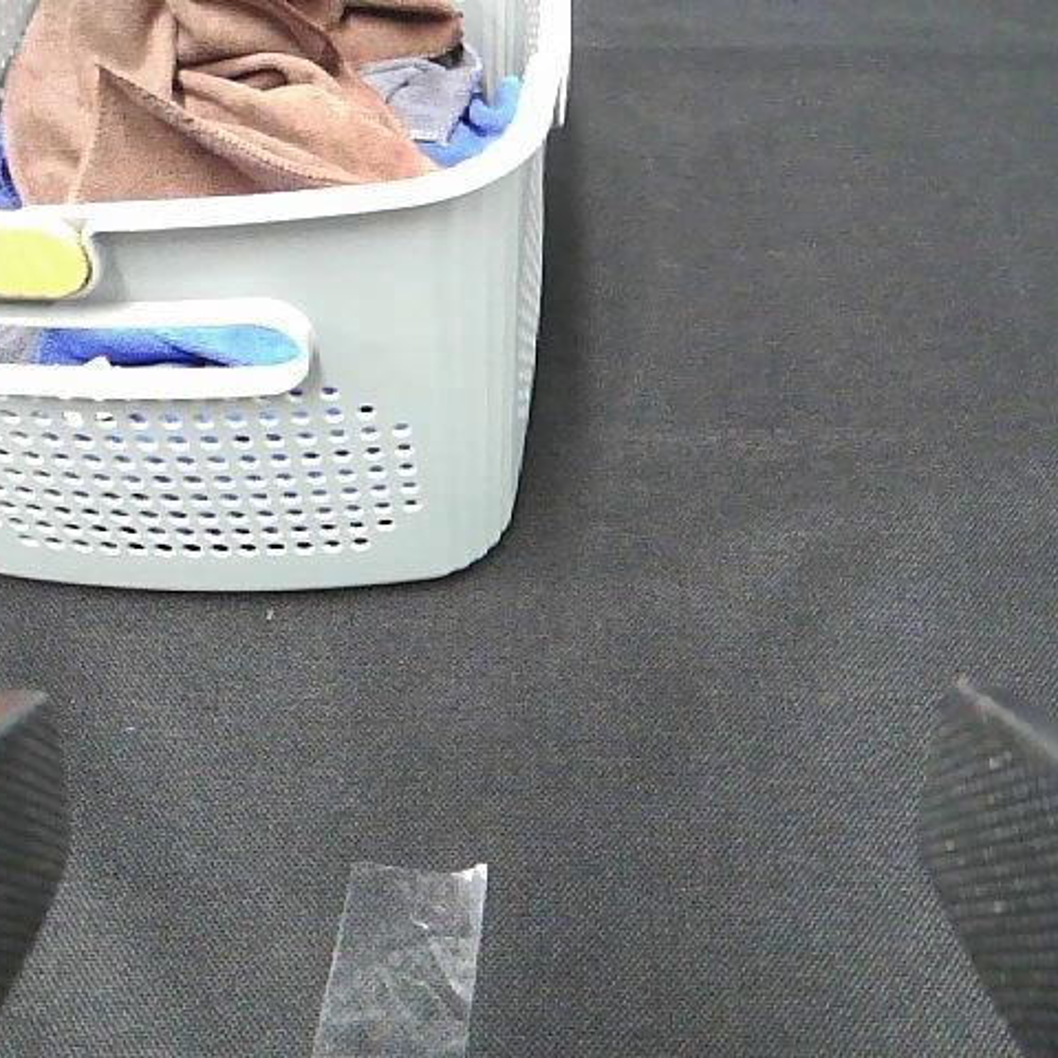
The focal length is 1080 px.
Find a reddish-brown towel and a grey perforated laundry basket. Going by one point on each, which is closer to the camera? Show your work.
Reddish-brown towel: at (217, 100), depth ≈ 48.2 cm
Grey perforated laundry basket: at (239, 463), depth ≈ 35.2 cm
Comparison: 35.2 < 48.2
Closer: grey perforated laundry basket
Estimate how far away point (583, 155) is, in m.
0.608
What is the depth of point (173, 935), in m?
0.341
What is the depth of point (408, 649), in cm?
40.5
